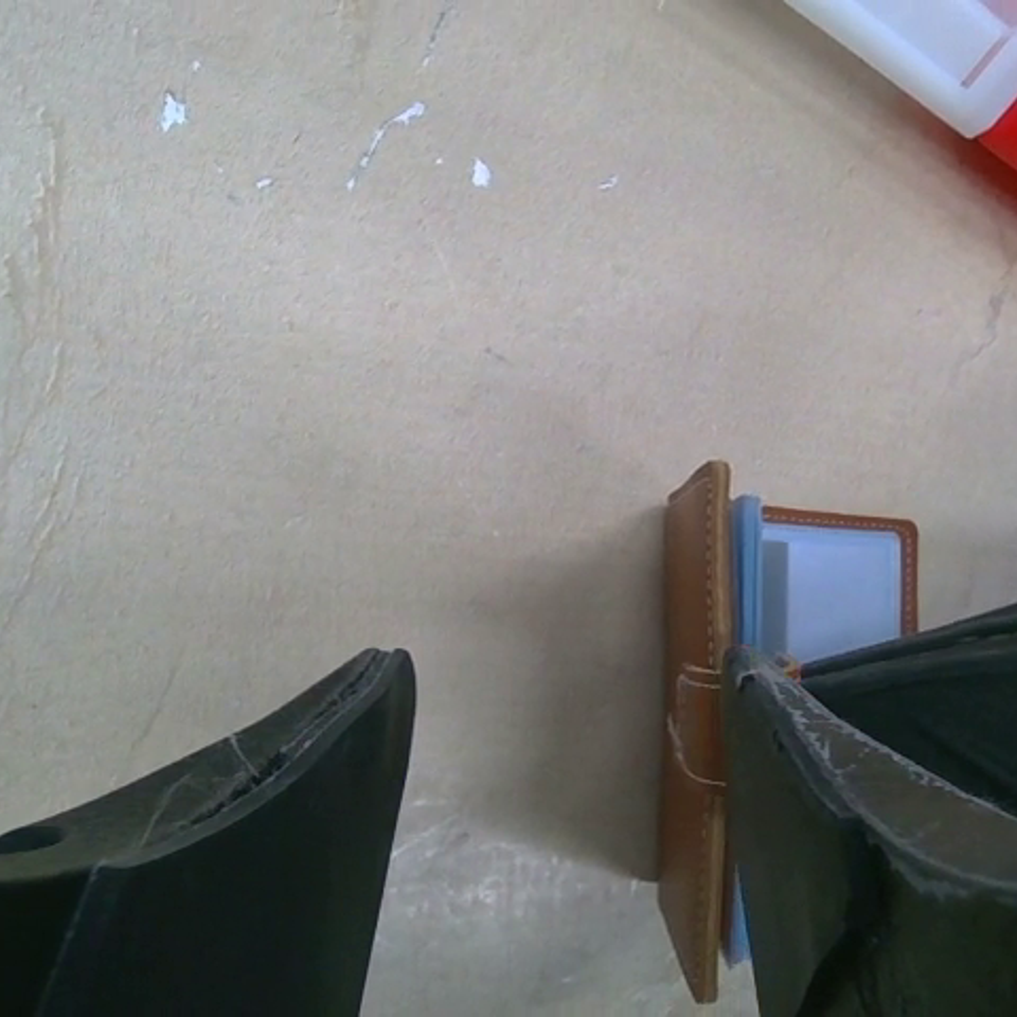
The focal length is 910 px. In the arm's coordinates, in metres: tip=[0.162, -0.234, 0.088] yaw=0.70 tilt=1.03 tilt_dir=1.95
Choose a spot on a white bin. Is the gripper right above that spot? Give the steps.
White bin: pixel (962, 51)
Spot straight below the gripper: (424, 656)
Offset right in the picture ≈ 0.139 m
Offset up in the picture ≈ 0.171 m
Picture right, in the arm's axes = (cos(yaw), sin(yaw)) = (cos(0.70), sin(0.70)) = (0.765, 0.644)
Picture up, in the arm's axes = (-sin(yaw), cos(yaw)) = (-0.644, 0.765)
Move = offset right * picture right + offset up * picture up = 0.139 * (0.765, 0.644) + 0.171 * (-0.644, 0.765) = (-0.004, 0.220) m
New position = tip + move = (0.162, -0.234) + (-0.004, 0.220) = (0.158, -0.014) m
Distance to move = sqrt((-0.004)^2 + 0.220^2) = 0.220 m
Lined up (within 0.02 m)? 0.220 >= 0.02, so no
